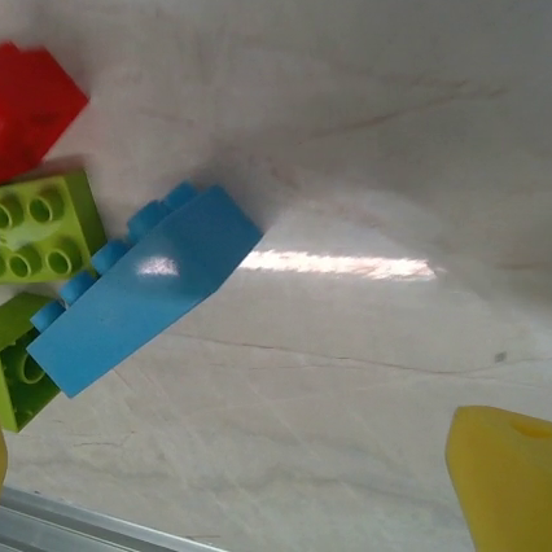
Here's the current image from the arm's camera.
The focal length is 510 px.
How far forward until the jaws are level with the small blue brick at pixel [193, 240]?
3.3 cm
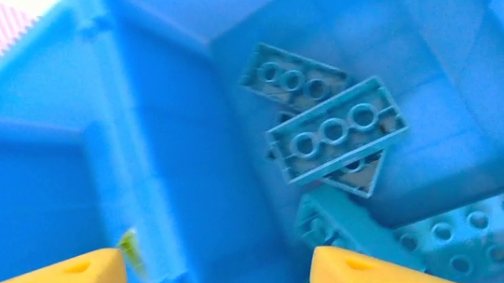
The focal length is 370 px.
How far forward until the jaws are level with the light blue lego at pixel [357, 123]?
10.0 cm
